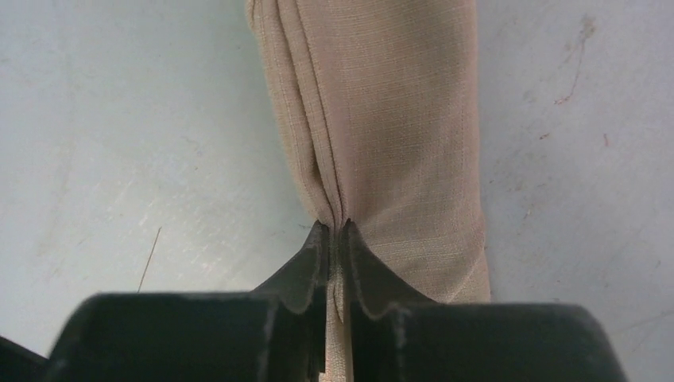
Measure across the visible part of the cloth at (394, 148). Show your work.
Real span ≈ 8.7 cm
Opposite edges: (286, 154), (479, 145)
Span in the image = √((479 − 286)² + (154 − 145)²) = 193 px
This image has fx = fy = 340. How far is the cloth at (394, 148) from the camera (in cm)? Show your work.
Distance from the camera = focal length × real span / span in the image = 340 × 8.7 / 193 = 15.3 cm
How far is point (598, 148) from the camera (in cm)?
17.4
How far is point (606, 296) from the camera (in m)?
0.196
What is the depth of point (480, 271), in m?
0.172
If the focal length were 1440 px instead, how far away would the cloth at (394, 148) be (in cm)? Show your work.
Distance from the camera = focal length × real span / span in the image = 1440 × 8.7 / 193 = 64.9 cm
